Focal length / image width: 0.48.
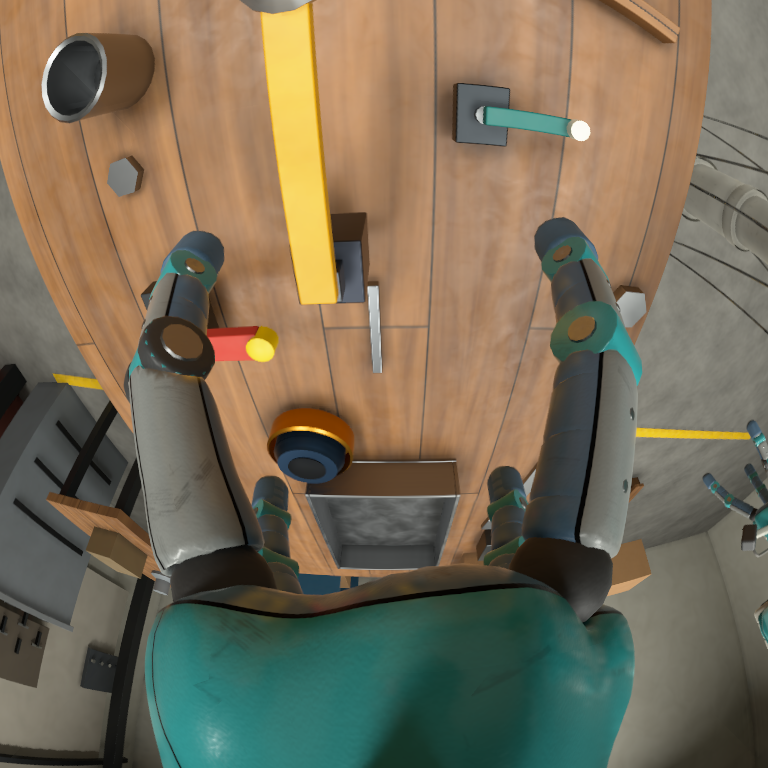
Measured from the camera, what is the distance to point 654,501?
281.5 centimetres

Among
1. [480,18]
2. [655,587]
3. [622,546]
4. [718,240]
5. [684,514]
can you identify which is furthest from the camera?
[655,587]

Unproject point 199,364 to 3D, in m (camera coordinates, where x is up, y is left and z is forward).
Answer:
(0.003, 0.033, 0.060)

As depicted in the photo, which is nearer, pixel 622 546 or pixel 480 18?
pixel 480 18

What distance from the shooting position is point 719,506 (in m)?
3.195

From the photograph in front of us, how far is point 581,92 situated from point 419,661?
0.448 metres

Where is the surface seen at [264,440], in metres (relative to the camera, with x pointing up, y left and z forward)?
(-0.106, 0.224, 0.660)

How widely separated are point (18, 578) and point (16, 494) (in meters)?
0.506

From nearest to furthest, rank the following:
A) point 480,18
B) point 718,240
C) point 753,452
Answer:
point 480,18, point 718,240, point 753,452

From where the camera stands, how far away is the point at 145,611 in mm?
2735

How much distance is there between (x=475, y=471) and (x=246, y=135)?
2.252 feet

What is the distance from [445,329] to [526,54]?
0.354 meters

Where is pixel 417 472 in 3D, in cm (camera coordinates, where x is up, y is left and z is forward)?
(-16.3, -6.2, 66.4)

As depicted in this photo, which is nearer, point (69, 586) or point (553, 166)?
point (553, 166)

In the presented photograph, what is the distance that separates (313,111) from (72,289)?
519 mm

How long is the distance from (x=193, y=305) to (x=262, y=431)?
0.610m

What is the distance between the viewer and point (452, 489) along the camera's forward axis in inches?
24.99

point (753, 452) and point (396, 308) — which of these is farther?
point (753, 452)

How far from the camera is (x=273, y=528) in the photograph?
0.408ft

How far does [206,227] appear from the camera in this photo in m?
0.379

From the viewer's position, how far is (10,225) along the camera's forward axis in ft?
3.437

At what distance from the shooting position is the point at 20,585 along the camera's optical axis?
3.737 feet

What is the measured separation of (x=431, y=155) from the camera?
32.7cm
